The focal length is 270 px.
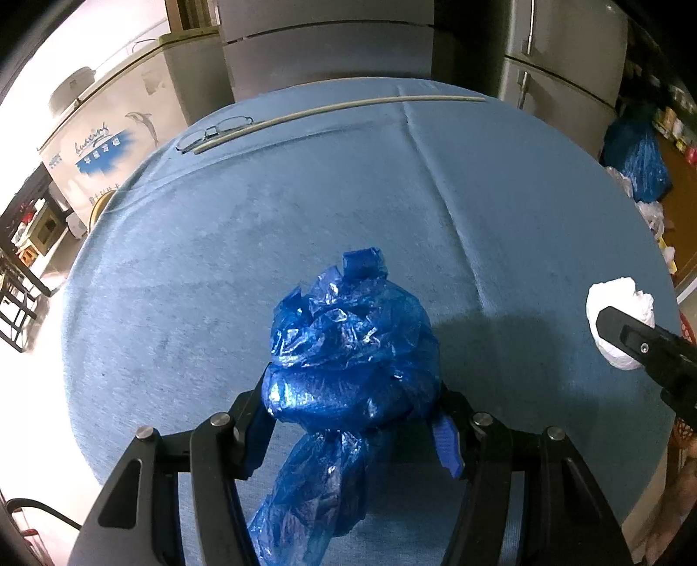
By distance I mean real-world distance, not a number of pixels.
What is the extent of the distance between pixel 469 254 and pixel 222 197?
22.6 cm

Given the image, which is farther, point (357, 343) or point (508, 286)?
point (508, 286)

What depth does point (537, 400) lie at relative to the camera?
0.12m

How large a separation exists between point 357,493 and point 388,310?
0.06m

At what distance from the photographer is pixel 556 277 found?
0.16 meters

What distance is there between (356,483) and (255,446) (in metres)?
0.03

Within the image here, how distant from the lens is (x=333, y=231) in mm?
189

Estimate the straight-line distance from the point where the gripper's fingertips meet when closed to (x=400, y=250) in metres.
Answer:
0.09

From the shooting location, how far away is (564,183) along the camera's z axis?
0.745ft

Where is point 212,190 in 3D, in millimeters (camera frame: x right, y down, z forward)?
(-141, -112, 238)

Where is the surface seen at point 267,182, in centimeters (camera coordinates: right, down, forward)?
(-7.7, -11.1, 23.3)

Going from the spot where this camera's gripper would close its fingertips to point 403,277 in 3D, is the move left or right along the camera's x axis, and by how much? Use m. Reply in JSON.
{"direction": "right", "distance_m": 0.035}

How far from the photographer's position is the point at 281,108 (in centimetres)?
36.9

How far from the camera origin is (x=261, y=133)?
308 millimetres

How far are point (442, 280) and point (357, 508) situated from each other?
13.7 cm

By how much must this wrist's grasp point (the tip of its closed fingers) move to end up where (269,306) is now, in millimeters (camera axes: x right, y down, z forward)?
(-47, -29, 29)

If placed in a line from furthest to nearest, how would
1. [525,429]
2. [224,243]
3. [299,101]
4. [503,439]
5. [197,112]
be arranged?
[197,112] > [299,101] > [224,243] > [525,429] > [503,439]

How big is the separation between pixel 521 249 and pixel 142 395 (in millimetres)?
292

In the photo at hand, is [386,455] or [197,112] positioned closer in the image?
[386,455]

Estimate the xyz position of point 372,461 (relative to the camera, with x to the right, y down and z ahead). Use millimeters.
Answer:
(8, 51, 72)

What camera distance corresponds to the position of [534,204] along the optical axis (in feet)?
0.66

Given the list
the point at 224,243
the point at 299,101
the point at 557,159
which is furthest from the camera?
the point at 299,101

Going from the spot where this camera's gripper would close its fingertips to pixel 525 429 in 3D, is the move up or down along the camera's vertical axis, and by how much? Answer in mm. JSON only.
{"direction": "down", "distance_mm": 37}

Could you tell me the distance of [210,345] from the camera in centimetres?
14.8

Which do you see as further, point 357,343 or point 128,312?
point 128,312

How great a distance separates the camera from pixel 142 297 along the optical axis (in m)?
0.17

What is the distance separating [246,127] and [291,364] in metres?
0.40
